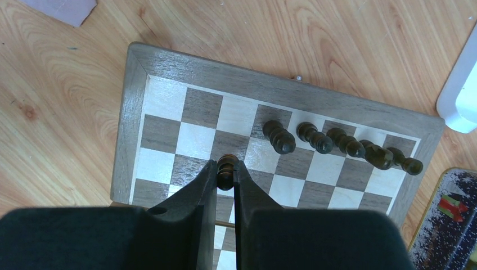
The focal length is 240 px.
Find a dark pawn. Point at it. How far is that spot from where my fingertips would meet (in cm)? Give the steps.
Where the fingertips would meet: pixel (226, 165), depth ≈ 14.9 cm
Dark pawn: pixel (280, 137), depth ≈ 16.8 cm
Ahead = object depth - fingertip depth = 16.8 - 14.9 = 1.9 cm
Right of the fingertips ≈ 3.7 cm
Down from the fingertips ≈ -1.7 cm
Distance = √(ahead² + right² + down²) = √(1.9² + 3.7² + (-1.7)²) = 4.5 cm
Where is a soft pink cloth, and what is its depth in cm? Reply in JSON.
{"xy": [70, 11], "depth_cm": 19.5}
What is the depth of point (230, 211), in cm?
23.2
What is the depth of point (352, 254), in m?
0.030
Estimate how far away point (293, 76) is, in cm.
22.7
